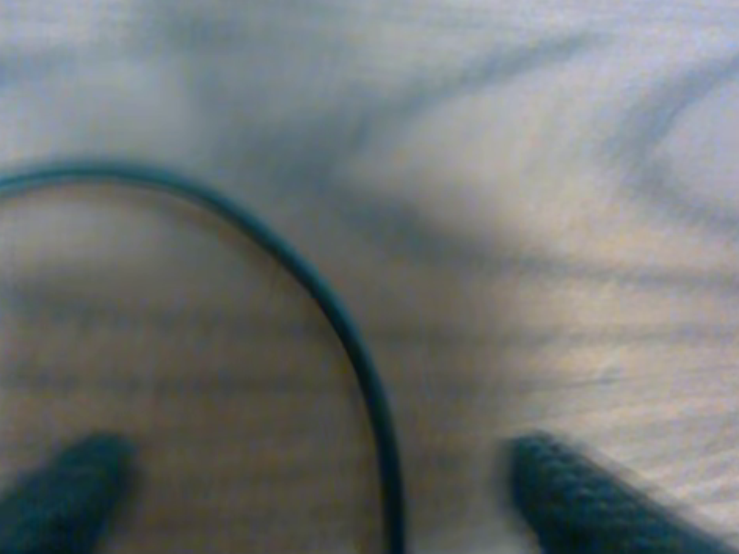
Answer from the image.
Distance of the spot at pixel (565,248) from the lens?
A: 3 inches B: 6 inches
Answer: B
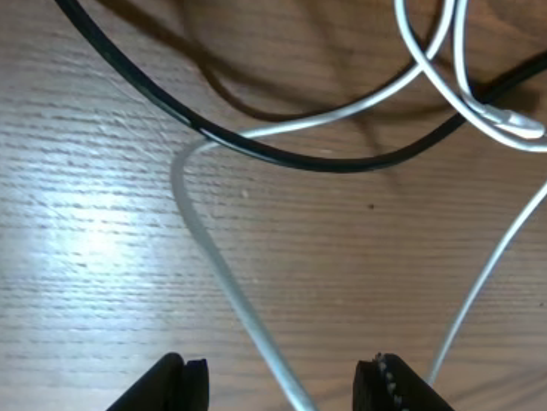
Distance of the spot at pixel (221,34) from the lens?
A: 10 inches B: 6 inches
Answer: B
